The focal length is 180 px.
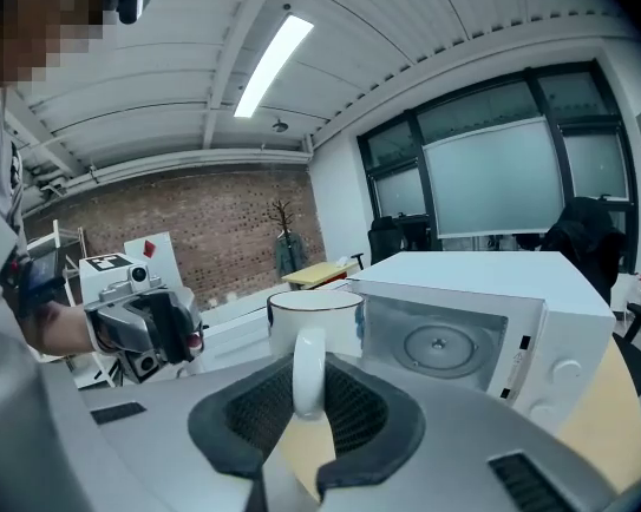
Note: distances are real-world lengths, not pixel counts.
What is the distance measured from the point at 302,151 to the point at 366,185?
142.4 centimetres

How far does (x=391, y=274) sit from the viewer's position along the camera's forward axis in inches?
14.36

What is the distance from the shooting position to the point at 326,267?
6.640 ft

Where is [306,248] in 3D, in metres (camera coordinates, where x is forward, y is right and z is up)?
(3.478, -0.276, 0.152)

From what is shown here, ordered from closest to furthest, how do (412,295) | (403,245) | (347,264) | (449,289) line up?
(449,289) < (412,295) < (347,264) < (403,245)

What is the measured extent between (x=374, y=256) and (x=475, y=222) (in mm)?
1440

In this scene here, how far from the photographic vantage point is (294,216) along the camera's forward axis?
3.331 meters

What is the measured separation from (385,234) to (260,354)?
7.953ft

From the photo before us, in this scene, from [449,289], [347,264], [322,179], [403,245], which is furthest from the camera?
[322,179]

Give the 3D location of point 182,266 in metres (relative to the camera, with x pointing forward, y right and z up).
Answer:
(2.195, -2.004, -0.121)

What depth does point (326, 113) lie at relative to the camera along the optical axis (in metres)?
2.419

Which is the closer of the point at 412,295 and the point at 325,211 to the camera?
the point at 412,295

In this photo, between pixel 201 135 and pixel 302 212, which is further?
pixel 302 212

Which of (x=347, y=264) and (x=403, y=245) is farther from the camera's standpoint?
(x=403, y=245)

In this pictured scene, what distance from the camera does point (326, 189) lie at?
331.9 centimetres

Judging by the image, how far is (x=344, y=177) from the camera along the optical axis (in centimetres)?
295.2

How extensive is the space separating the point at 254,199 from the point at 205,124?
4.517ft

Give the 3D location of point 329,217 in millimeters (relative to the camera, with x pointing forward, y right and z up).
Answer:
(3443, 185, 746)

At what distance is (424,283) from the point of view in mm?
274

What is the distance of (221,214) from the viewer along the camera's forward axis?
2.551m

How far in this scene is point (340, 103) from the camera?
86.57 inches

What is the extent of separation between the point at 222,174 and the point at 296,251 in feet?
5.878

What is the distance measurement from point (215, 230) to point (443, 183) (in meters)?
3.332
